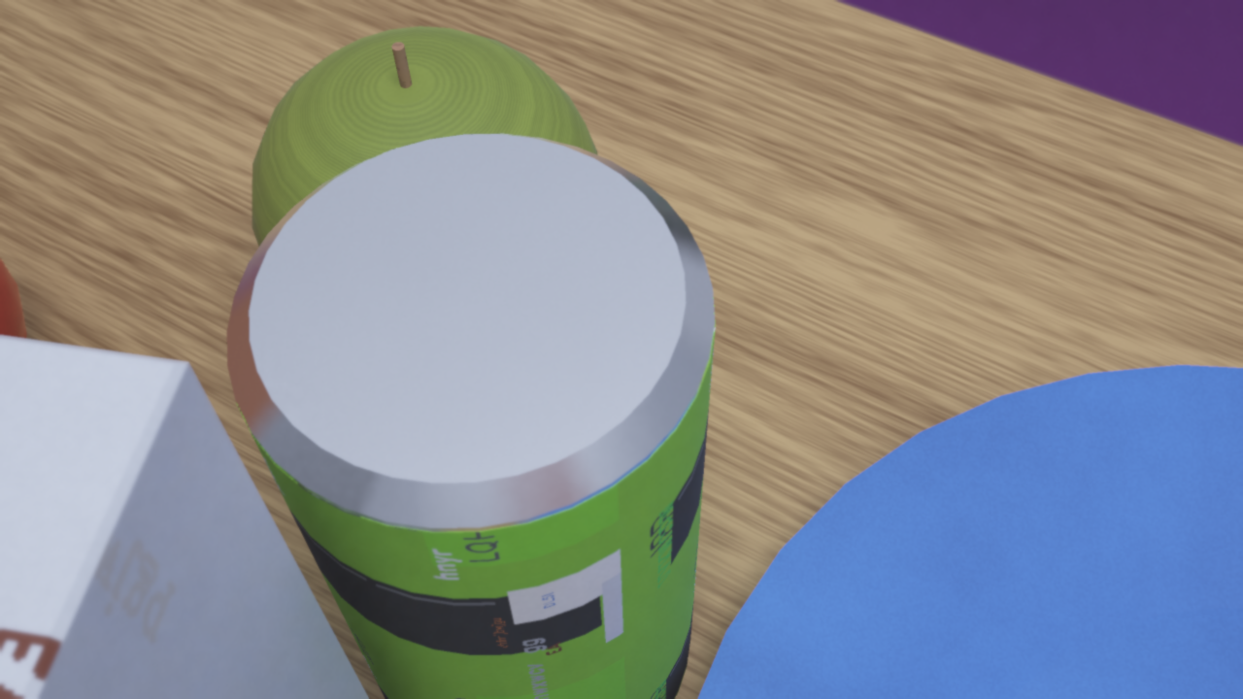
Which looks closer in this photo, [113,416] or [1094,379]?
[113,416]

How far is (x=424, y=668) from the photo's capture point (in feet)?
0.642

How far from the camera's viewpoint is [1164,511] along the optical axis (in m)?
0.270

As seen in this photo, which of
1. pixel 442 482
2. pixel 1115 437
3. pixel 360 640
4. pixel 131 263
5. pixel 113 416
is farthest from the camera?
pixel 131 263

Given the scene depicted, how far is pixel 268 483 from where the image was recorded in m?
0.289

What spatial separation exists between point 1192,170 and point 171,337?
0.273 m

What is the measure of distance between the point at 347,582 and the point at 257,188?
0.389 feet

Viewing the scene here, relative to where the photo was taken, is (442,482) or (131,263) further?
(131,263)

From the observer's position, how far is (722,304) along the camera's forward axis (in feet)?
1.039

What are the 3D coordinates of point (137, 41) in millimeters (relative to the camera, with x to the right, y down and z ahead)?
(-146, -93, 376)

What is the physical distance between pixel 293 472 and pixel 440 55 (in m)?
0.134

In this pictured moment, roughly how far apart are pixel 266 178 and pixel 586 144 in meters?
0.069

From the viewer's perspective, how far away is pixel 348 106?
25.7cm

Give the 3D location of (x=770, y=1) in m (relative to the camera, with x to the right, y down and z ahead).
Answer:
(0.045, -0.106, 0.382)

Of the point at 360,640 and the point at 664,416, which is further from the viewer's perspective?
the point at 360,640

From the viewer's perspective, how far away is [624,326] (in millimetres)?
163

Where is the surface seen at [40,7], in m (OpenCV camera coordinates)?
(-0.179, -0.105, 0.386)

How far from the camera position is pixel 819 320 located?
313 millimetres

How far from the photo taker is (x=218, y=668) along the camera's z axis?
0.129 metres

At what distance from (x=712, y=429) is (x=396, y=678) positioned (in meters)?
0.111

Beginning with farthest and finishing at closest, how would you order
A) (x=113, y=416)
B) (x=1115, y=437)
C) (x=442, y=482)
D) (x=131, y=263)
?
(x=131, y=263), (x=1115, y=437), (x=442, y=482), (x=113, y=416)

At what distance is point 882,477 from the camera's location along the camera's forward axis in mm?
267

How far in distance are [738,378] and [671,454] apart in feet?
0.466
